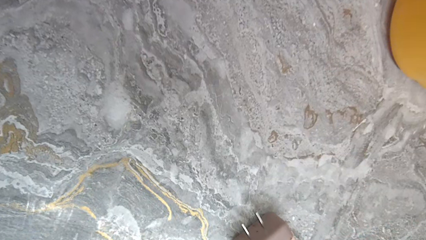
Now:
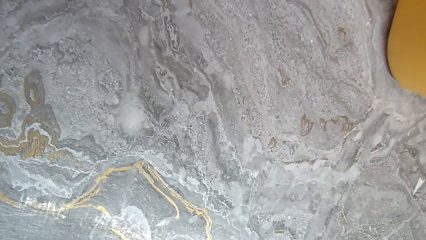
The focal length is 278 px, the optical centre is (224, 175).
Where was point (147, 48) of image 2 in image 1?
[132, 34]
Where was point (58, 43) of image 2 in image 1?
[34, 28]
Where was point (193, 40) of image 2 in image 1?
[183, 24]
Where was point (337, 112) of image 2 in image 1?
[344, 103]
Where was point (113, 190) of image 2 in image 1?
[98, 188]
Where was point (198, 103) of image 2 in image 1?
[190, 93]
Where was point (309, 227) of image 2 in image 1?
[316, 229]
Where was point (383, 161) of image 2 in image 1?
[397, 157]
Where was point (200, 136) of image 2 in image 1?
[192, 129]
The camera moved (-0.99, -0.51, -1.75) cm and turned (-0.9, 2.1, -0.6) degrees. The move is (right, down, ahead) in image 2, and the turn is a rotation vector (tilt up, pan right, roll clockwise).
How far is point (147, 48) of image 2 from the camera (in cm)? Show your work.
Match in image 1: (132, 34)
Lens distortion: small, but non-square pixels can throw off triangulation
Depth ≈ 17.6 cm
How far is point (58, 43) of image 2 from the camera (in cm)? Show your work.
Match in image 1: (34, 28)
Lens distortion: small, but non-square pixels can throw off triangulation
Depth ≈ 15.9 cm
